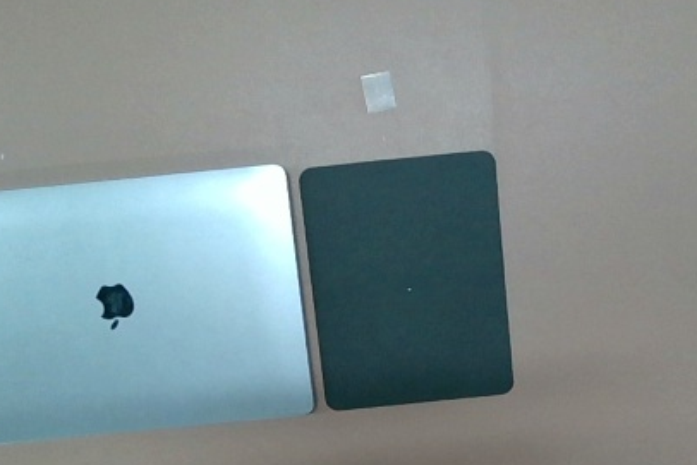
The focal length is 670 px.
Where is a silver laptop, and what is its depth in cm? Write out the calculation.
Pixel: (127, 302)
Edges: (104, 182), (128, 430)
Size in the image = √((128 - 104)² + (430 - 182)²) = 249 px
Real size ≈ 21.1 cm
Depth = focal length × real size / size in the image = 670 × 21.1 / 249 = 56.8 cm
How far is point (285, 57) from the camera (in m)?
0.538
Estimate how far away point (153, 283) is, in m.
0.553
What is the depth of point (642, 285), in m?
0.569
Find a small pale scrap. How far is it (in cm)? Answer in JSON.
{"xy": [378, 95], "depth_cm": 54.3}
